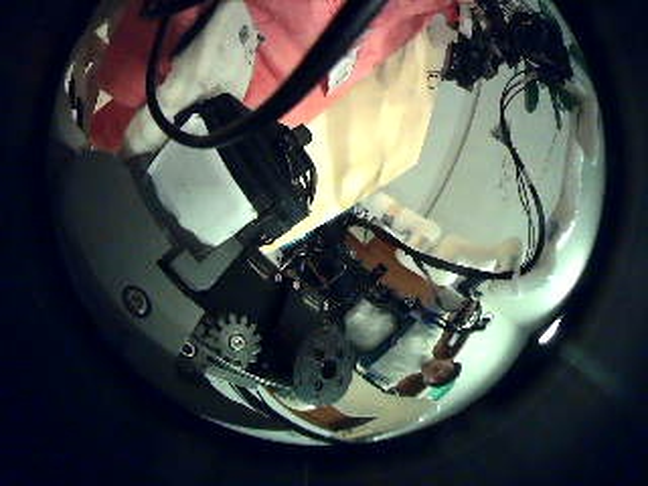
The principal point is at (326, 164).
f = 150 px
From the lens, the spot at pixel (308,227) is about 0.395 m away.
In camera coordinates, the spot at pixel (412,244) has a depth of 0.397 m.
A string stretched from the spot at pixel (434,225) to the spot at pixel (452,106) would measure 0.839 m.
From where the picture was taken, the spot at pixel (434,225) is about 0.405 m away.
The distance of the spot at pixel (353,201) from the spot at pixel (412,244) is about 0.231 m.
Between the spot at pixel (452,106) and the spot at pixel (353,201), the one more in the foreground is the spot at pixel (353,201).
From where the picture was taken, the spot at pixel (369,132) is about 0.367 m away.
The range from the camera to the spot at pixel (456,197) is 0.946 m.
